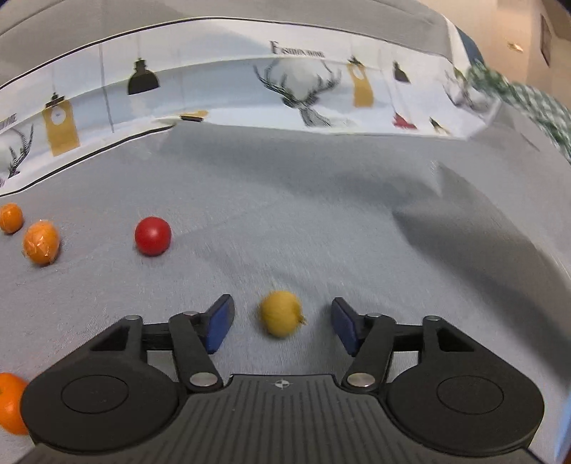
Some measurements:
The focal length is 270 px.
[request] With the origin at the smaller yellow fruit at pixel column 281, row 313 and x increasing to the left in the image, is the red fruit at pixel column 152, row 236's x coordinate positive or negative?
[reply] positive
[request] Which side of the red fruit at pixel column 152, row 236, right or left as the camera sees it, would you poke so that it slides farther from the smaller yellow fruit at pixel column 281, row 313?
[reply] right
